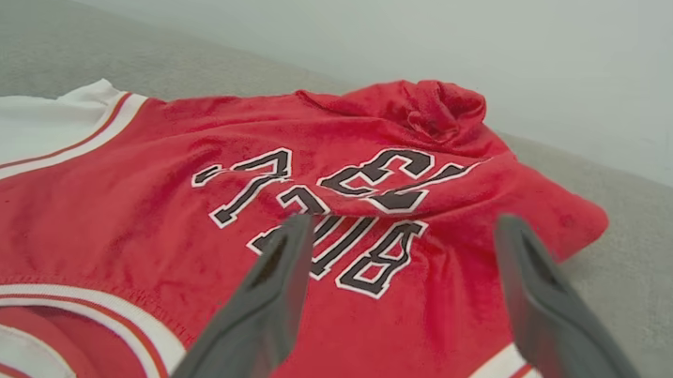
- checking depth order, the spot at (613, 251) or the spot at (462, 215) nearer the camera?
(A) the spot at (462, 215)
(B) the spot at (613, 251)
- A
- how far the spot at (462, 215) from the spot at (136, 254)
(A) 0.376 meters
(B) 0.176 meters
(C) 0.083 meters
(D) 0.039 meters
- B
- How far does the spot at (600, 362) lie from the point of view of this shot?
(A) 0.140 meters
(B) 0.065 meters
- B
